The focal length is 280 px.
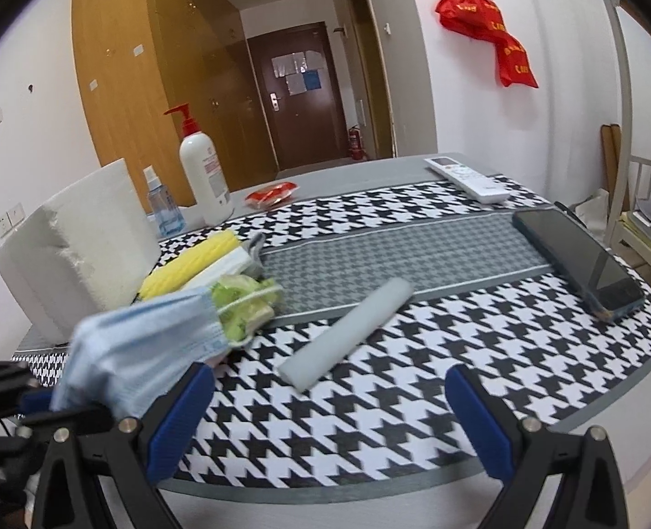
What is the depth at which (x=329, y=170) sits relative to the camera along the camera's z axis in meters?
0.526

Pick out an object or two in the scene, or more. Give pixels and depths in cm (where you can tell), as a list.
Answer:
- white pump bottle (203, 179): 36.9 cm
- white paper pack (78, 243)
- small clear spray bottle (162, 206)
- green-printed plastic packet (246, 302): 18.4 cm
- dark phone (579, 261)
- grey foam roll (351, 330): 17.1 cm

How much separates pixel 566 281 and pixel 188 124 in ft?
1.607

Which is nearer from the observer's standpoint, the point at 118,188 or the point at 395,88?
the point at 118,188

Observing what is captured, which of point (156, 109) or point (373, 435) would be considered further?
point (156, 109)

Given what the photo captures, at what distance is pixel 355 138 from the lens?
11.355ft

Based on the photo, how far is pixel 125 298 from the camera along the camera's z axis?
10.48 inches

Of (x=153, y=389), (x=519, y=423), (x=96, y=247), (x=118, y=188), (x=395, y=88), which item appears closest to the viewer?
(x=519, y=423)

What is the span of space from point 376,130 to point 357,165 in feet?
7.781

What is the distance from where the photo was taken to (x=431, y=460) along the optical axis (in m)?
0.102

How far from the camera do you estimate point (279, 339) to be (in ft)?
0.627

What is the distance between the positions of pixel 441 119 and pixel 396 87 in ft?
2.071

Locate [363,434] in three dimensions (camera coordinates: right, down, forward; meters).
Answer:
(0.019, 0.087, 0.122)

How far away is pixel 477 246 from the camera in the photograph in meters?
0.235

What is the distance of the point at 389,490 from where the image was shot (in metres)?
0.094

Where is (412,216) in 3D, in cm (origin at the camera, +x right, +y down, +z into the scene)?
(9.9, -5.7, 30.7)

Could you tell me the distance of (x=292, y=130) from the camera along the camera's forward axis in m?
3.535

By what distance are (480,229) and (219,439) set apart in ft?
0.964
